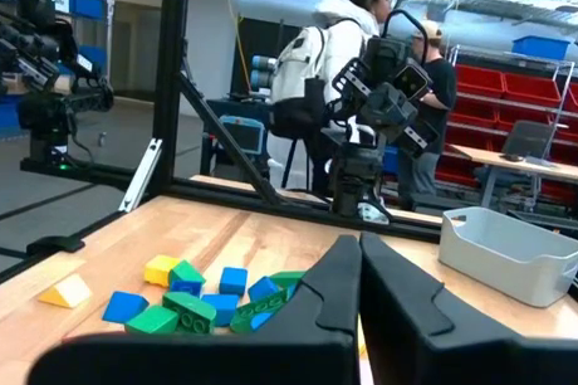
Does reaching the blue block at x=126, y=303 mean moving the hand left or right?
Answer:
Left
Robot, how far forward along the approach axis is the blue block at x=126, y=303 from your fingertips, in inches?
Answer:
~9.7 inches
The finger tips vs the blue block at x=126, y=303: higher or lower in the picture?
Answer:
Higher
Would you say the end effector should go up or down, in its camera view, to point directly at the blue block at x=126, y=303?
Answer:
Down
